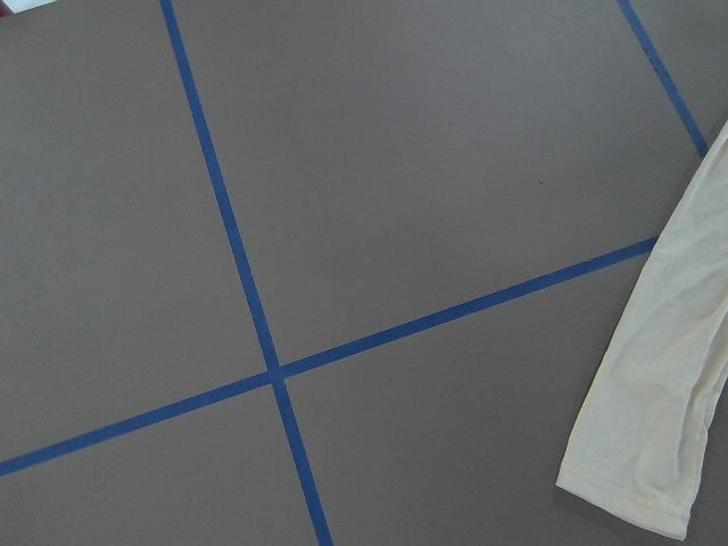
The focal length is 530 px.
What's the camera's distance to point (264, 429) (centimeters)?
40.0 centimeters.
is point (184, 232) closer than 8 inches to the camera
no
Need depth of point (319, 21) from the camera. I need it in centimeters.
Somewhere near 48.2 centimeters.
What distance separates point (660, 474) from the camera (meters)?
I'd estimate 0.379 meters.
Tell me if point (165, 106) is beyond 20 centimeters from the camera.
yes
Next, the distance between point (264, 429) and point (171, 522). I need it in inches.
Looks like 3.6 inches.
